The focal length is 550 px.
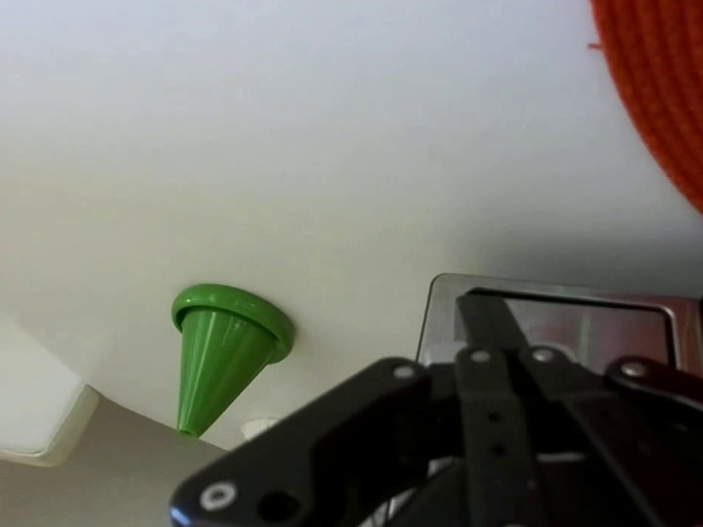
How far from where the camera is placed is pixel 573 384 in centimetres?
11.2

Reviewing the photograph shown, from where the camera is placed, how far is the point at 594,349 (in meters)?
0.17

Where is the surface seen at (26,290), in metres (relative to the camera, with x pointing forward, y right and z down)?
(0.364, -0.207, 0.018)

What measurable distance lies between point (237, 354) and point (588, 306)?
18.3cm

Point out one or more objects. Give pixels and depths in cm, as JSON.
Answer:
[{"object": "wide button", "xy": [621, 325], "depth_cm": 17.0}]

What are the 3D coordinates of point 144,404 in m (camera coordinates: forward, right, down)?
(0.494, -0.180, 0.123)

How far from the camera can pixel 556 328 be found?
173mm

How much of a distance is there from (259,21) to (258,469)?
0.13 meters

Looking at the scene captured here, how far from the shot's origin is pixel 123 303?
342 millimetres

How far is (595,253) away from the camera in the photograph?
0.20 metres

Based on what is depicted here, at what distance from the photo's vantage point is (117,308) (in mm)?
349

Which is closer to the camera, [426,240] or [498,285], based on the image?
[498,285]

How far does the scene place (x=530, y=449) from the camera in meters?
0.09

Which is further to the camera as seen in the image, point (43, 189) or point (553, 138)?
point (43, 189)

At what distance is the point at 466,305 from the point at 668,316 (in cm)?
6.8

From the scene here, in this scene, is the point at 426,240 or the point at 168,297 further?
the point at 168,297

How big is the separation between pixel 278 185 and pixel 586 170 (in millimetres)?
114

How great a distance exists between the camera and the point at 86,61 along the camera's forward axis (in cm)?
19.3
